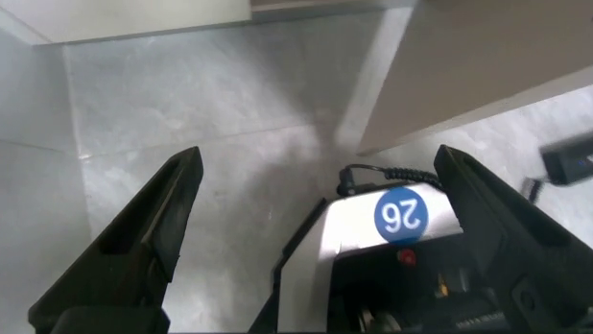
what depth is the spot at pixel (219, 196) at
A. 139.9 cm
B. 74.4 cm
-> B
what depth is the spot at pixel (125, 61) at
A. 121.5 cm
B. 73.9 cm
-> B
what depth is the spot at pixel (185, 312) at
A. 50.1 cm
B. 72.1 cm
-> B
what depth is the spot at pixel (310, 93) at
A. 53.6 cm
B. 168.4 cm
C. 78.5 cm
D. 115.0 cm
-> C
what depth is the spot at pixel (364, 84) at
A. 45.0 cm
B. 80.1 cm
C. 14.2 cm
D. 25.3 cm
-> B
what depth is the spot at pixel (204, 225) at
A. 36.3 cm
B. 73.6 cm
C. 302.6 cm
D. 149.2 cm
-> B
